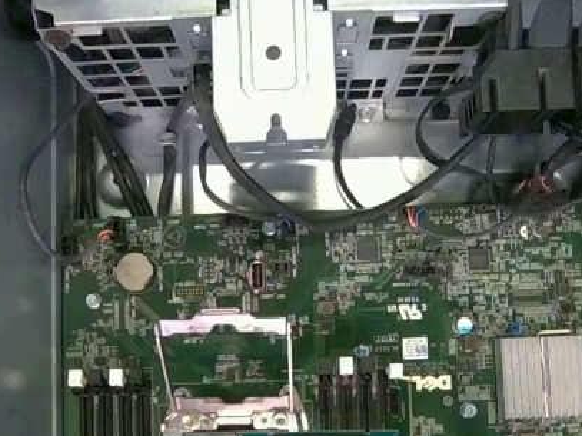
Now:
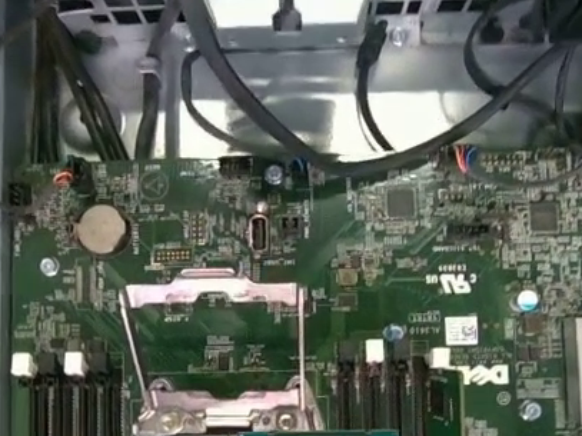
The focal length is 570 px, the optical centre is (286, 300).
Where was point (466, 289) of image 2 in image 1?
[419, 316]
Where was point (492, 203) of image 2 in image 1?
[439, 249]
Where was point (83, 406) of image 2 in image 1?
[121, 410]
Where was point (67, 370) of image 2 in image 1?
[111, 383]
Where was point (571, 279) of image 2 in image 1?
[500, 307]
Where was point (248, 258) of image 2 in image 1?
[248, 293]
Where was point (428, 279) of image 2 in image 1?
[389, 309]
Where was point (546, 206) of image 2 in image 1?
[481, 251]
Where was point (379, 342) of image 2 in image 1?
[350, 359]
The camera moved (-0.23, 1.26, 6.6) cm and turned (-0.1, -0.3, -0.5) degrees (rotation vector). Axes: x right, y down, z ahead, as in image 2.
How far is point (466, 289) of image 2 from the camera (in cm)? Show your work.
Match in image 1: (419, 316)
Lens distortion: small
With the camera's turn undone = (419, 316) rotated by (0.1, 0.3, 0.5) degrees = (422, 316)
Parallax in x = 422 - 466 = -44 px
Pixels from centre = 422 - 286 = 136 px
Depth = (focal length · move right - pixels from centre · move ahead) / parallax = (570 · (-0.23) - 136 · 6.6) / (-44) = (-131.1 - 897.6) / (-44) = -1028.7 / (-44) = 23.4 cm
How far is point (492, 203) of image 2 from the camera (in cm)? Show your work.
Match in image 1: (439, 249)
Lens distortion: small
With the camera's turn undone = (439, 249) rotated by (0.1, 0.3, 0.5) degrees = (443, 249)
Parallax in x = 443 - 492 = -49 px
Pixels from centre = 443 - 286 = 157 px
Depth = (focal length · move right - pixels from centre · move ahead) / parallax = (570 · (-0.23) - 157 · 6.6) / (-49) = (-131.1 - 1036.2) / (-49) = -1167.3 / (-49) = 23.8 cm
